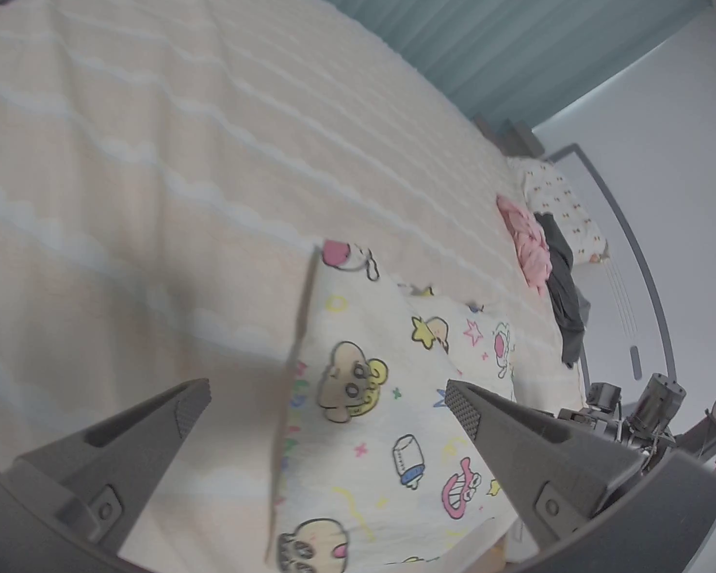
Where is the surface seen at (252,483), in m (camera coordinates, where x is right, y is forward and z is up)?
(-0.052, 0.107, -0.106)

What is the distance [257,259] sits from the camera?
0.151 meters

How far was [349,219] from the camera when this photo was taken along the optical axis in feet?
0.726

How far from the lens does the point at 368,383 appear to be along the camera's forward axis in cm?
13.6

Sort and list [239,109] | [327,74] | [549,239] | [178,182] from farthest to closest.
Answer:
[549,239] → [327,74] → [239,109] → [178,182]

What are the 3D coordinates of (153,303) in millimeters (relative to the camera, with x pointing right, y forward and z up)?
(-100, 101, -11)

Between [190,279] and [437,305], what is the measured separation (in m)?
0.182

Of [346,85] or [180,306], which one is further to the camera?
[346,85]

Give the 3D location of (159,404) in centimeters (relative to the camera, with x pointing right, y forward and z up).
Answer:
(-5.8, 5.9, -3.8)

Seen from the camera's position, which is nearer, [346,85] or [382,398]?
[382,398]

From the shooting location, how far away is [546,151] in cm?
131.9

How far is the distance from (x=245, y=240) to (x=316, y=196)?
3.19 inches

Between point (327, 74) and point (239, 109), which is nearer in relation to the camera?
point (239, 109)

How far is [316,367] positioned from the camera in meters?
0.129

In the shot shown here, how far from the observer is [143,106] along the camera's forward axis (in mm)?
116

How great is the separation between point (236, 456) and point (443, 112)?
99.0 centimetres

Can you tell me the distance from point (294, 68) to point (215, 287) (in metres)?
0.324

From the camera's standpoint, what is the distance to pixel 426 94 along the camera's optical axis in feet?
2.251

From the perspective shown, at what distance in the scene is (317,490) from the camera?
0.102 metres

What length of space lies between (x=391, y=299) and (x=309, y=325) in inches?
2.14

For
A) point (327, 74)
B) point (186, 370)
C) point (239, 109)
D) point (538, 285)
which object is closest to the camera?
point (186, 370)

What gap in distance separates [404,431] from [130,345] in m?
0.150

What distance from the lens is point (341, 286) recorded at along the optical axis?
0.491ft
